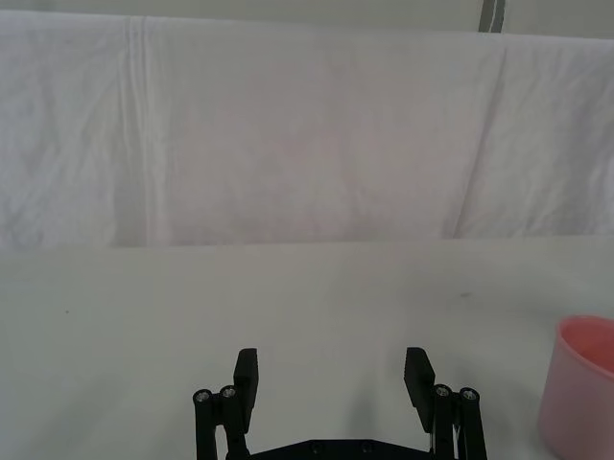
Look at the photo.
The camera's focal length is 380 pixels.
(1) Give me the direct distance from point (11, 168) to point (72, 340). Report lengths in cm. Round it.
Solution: Approximately 31 centimetres
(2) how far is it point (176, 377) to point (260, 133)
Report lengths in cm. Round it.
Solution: Approximately 35 centimetres
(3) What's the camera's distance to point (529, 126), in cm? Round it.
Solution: Approximately 60 centimetres
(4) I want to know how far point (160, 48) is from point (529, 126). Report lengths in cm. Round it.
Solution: Approximately 56 centimetres
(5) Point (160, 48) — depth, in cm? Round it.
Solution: Approximately 48 centimetres
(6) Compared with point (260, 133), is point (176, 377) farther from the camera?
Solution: No
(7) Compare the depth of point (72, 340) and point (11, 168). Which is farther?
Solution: Point (11, 168)
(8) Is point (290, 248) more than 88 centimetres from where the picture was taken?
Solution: No
